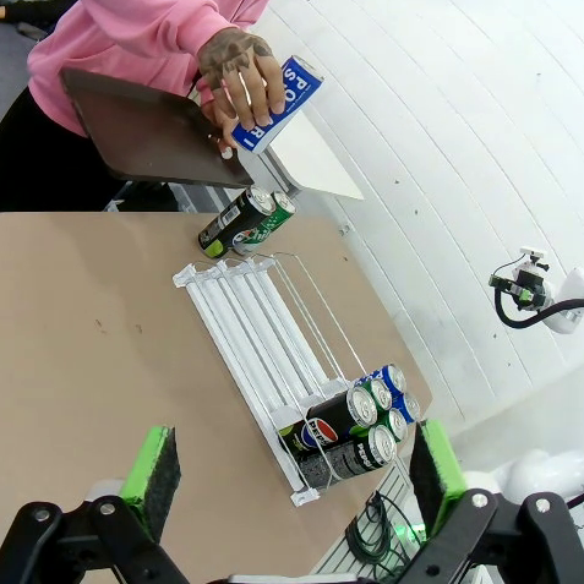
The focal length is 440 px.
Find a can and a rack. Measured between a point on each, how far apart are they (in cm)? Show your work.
Can: at (252, 205), depth ≈ 67.7 cm
Rack: at (250, 301), depth ≈ 73.6 cm
Difference in the image plane ≈ 15.0 cm
Depth difference = 73.6 - 67.7 = 5.9 cm
Straight-line distance = √(difference in the image plane² + depth difference²) = √(15.0² + 5.9²) = 16.1 cm
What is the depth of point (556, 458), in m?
0.736
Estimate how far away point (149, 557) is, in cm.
7.8
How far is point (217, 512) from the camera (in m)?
0.488
